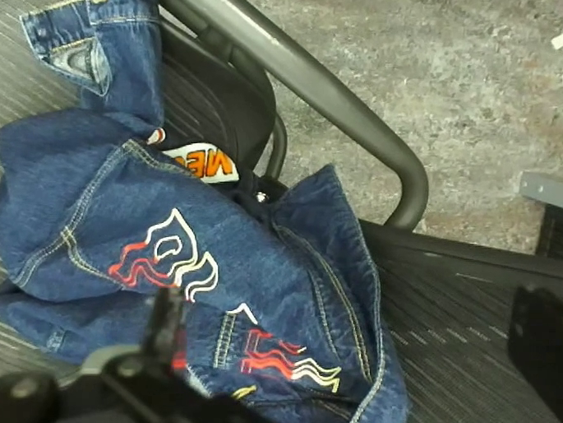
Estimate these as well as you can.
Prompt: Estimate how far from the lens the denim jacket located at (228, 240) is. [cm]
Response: 47.8

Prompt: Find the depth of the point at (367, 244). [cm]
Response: 52.9

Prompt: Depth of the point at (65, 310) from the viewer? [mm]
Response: 558

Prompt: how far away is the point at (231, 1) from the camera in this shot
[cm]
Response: 46.4

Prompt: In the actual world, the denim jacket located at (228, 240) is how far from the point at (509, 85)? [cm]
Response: 102.3

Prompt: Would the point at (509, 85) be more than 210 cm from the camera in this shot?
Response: nope

